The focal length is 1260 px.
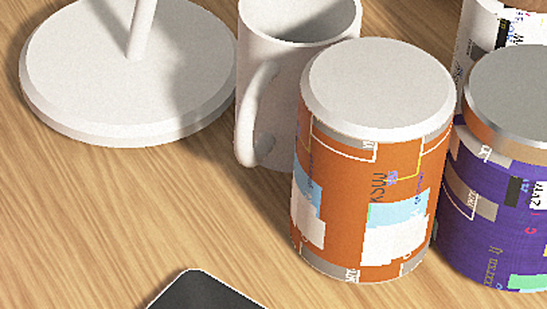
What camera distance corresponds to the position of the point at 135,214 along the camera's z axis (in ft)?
2.258

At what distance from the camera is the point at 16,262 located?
25.98 inches

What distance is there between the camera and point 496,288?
65.6 cm

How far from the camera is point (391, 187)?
607mm

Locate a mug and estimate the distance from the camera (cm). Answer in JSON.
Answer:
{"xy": [280, 62], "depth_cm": 66.0}

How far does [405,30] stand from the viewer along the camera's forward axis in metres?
0.810

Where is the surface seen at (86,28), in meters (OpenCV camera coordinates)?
(-0.115, -0.077, 0.770)

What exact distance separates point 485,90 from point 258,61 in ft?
0.404

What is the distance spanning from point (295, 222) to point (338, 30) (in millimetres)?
118

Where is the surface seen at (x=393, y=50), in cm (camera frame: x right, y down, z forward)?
(5.8, -5.1, 62.5)

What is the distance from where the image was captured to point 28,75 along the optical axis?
0.738 metres

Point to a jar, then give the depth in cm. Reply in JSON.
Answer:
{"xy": [527, 167], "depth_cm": 60.0}

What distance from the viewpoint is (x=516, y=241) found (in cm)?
62.9

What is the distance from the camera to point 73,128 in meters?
0.714
